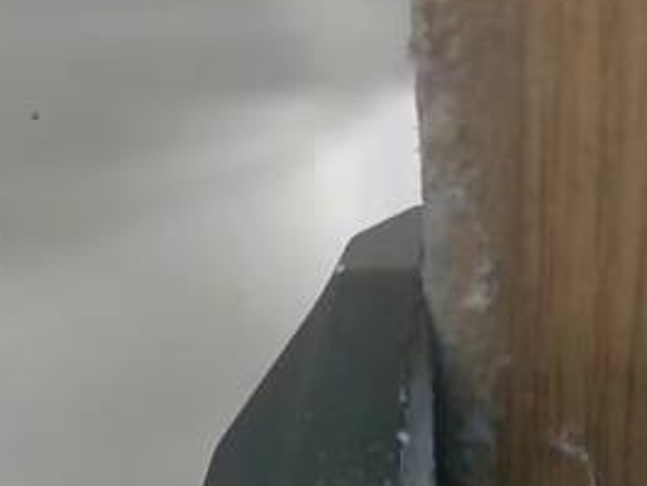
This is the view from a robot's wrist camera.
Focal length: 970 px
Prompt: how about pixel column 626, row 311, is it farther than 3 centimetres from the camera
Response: Yep.

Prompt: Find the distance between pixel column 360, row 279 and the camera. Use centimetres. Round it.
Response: It's about 7 centimetres away.

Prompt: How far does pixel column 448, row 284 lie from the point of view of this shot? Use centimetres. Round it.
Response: The camera is 6 centimetres from pixel column 448, row 284.

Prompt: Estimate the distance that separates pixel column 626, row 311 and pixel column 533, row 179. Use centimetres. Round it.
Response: ~1 centimetre

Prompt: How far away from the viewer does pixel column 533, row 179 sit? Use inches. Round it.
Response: Maybe 2 inches.

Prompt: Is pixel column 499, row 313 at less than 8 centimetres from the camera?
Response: Yep.

